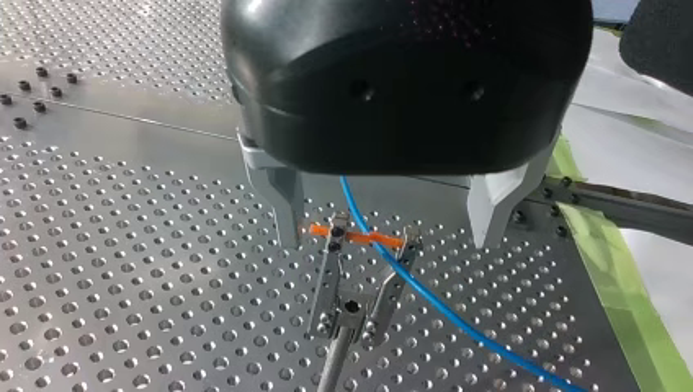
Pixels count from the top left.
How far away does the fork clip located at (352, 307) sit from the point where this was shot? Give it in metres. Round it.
0.20
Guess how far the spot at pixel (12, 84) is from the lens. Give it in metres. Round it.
0.48
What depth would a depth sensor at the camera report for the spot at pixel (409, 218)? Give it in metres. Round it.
0.44
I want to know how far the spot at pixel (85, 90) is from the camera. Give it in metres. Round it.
0.50
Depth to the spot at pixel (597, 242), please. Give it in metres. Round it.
0.47
